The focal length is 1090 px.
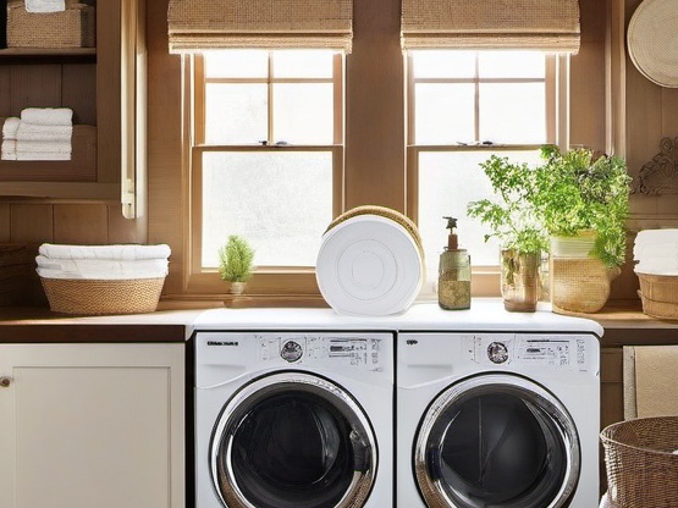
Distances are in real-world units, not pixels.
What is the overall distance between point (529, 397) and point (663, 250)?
70 centimetres

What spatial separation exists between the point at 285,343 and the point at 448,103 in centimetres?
125

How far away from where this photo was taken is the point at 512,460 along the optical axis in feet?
10.5

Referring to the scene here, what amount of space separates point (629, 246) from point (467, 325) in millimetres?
969

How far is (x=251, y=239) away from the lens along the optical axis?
12.9 feet

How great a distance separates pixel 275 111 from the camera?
3.92m

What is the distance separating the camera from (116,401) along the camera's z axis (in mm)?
3194

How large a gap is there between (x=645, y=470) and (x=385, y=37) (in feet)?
6.22

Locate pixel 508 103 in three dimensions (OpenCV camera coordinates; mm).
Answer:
(611, -543, 3955)

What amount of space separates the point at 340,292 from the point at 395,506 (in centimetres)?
67

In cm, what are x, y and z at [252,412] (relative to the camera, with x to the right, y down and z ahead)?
(-25, 46, 317)

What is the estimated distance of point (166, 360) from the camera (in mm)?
3192

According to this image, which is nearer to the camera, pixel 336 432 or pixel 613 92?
pixel 336 432

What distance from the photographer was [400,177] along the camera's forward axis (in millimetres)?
3903

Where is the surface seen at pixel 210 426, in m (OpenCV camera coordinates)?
(-0.38, 0.51, 3.17)

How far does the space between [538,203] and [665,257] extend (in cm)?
43

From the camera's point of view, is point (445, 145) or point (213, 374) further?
point (445, 145)

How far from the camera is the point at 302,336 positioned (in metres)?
3.17

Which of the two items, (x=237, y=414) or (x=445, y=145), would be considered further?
(x=445, y=145)

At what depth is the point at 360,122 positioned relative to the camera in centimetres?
389

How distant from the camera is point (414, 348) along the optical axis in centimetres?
318
